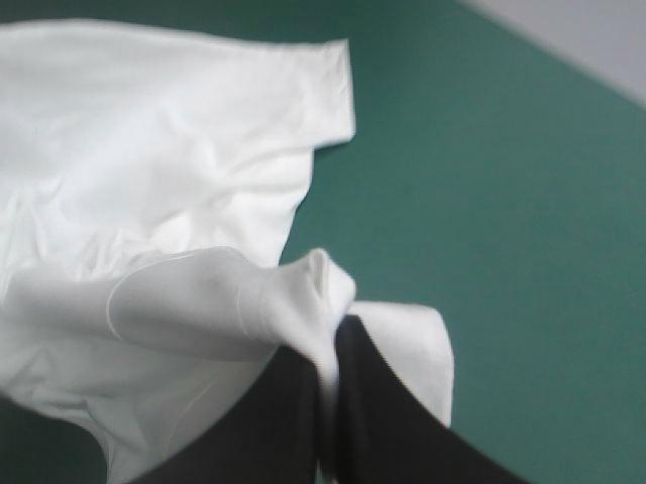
Between the point at (x=488, y=387) and the point at (x=553, y=62), which is further from where the shot was taken?
Answer: the point at (x=553, y=62)
Distance of the point at (x=529, y=191) from camera < 20 cm? True or false?
Answer: false
Would you say the point at (x=559, y=219) sits under 80 cm away from the camera? True or false?
Answer: true
